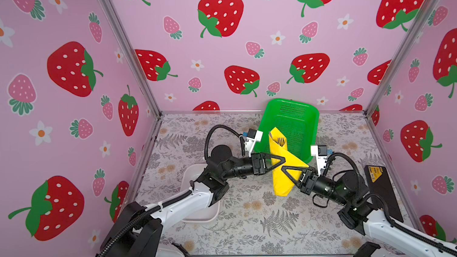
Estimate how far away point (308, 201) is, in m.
0.92
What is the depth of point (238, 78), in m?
1.12
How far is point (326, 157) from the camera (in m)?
0.66
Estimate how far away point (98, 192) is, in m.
0.80
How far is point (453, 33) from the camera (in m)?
0.75
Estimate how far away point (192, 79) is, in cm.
112.2
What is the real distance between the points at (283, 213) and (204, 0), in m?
0.89
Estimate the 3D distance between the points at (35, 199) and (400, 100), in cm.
135.9
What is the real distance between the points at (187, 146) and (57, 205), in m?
0.54
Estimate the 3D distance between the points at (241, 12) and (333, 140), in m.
0.73
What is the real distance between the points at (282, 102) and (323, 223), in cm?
61.6
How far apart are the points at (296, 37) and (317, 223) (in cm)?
77.2
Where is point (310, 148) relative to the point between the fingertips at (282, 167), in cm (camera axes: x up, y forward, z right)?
5.9, -2.9, 7.8
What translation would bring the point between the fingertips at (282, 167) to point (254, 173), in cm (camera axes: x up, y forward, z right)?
-1.1, -5.1, -8.9
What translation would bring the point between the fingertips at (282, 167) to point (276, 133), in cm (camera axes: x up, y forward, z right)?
10.5, 2.6, -1.7
